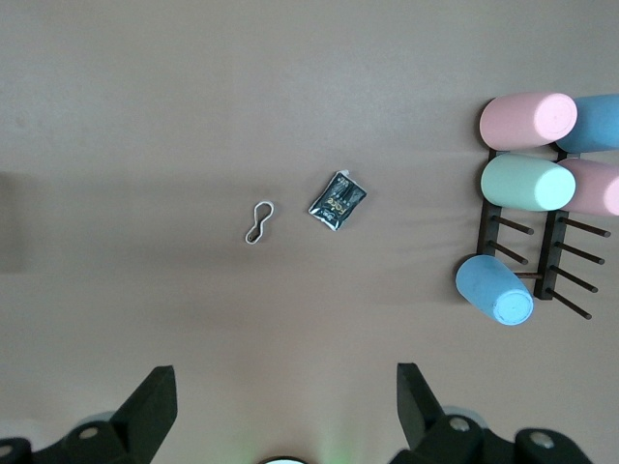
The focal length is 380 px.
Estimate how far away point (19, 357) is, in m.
0.629
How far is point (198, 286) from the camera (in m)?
0.602
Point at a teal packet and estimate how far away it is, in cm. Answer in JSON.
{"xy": [342, 195], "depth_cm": 54.9}
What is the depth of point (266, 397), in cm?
65.7
